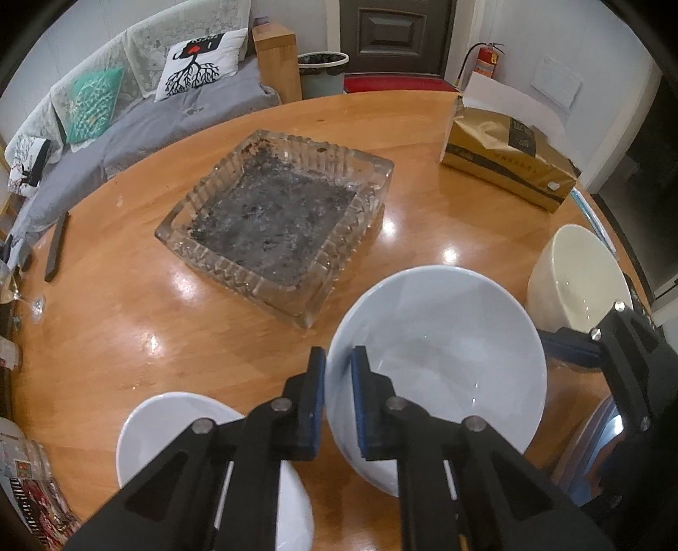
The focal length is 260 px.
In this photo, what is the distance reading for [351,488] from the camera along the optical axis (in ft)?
0.435

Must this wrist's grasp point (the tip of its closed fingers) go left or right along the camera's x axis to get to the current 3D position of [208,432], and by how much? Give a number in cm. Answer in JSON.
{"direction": "left", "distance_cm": 4.0}

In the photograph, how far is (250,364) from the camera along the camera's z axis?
0.561 feet

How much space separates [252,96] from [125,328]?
2.413ft

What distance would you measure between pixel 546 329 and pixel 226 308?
23.7 cm

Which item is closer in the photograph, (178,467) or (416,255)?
(178,467)

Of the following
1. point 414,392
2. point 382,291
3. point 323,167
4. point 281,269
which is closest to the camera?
point 382,291

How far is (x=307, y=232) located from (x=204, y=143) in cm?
24.8

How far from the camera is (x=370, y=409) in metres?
0.079

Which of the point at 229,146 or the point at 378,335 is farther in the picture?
the point at 229,146

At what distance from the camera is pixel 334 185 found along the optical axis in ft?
0.740

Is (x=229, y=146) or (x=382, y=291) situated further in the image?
(x=229, y=146)

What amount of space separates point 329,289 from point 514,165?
23.3 cm

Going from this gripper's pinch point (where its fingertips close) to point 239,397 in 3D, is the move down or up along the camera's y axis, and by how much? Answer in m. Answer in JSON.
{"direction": "down", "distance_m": 0.043}

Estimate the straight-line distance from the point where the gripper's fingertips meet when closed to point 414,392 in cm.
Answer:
6.3

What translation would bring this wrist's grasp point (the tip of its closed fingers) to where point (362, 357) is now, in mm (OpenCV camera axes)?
(11, -4, -21)

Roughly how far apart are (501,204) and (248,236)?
26.0cm

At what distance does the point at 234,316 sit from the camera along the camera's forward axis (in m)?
0.187

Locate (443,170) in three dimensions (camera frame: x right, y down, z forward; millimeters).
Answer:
(117, -130, 253)

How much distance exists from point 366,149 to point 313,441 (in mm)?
288

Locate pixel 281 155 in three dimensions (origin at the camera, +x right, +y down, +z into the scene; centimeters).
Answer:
(-5.6, -12.9, 22.9)

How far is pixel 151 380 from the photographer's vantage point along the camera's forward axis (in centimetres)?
16.3

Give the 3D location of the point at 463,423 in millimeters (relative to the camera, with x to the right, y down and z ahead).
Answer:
(40, 43, 67)

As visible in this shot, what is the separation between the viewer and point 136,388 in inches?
6.25

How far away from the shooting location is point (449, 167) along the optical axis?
25.6 centimetres

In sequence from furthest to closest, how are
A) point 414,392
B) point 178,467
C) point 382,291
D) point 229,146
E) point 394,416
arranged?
point 229,146, point 414,392, point 382,291, point 394,416, point 178,467

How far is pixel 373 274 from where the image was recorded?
0.653 feet
